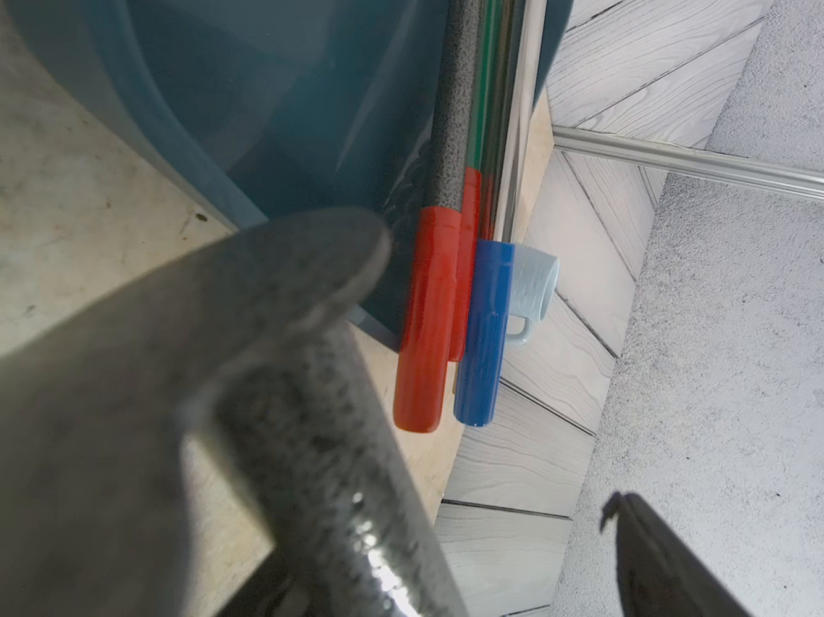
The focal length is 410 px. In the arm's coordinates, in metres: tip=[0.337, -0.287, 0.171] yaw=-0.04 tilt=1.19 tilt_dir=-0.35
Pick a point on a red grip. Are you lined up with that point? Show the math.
Red grip: at (423, 361)
Spot straight below the gripper: (50, 308)
Offset right in the picture ~ 0.069 m
Offset up in the picture ~ -0.066 m
Picture right, in the arm's axes = (cos(yaw), sin(yaw)) = (cos(-0.04), sin(-0.04)) = (0.999, -0.040)
Picture up, in the arm's axes = (-sin(yaw), cos(yaw)) = (0.040, 0.999)
Move = offset right * picture right + offset up * picture up = 0.069 * (0.999, -0.040) + (-0.066) * (0.040, 0.999) = (0.066, -0.069) m
Goal = tip + move = (0.337, -0.287) + (0.066, -0.069) = (0.403, -0.356) m
Length of the move = sqrt(0.066**2 + (-0.069)**2) = 0.095 m
Lined up (within 0.02 m)? 0.095 >= 0.02, so no
